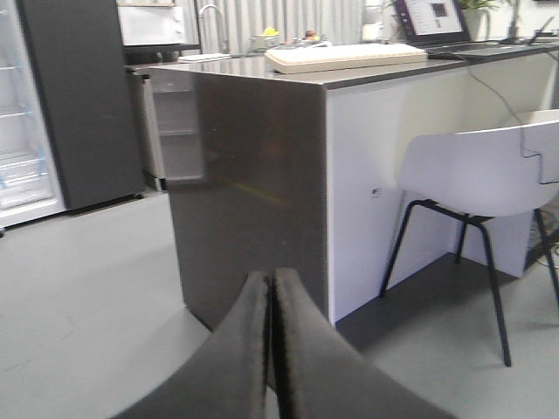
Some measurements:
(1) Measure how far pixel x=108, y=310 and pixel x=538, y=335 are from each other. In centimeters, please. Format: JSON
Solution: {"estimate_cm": 156.1}
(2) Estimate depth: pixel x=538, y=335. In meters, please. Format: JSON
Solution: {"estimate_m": 1.471}
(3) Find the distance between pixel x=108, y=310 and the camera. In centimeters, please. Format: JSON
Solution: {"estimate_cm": 170.9}
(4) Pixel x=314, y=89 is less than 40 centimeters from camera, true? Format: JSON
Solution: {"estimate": false}
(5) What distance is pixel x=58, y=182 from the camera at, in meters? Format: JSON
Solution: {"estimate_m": 2.568}
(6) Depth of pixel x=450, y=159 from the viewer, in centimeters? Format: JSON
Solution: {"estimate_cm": 128.7}
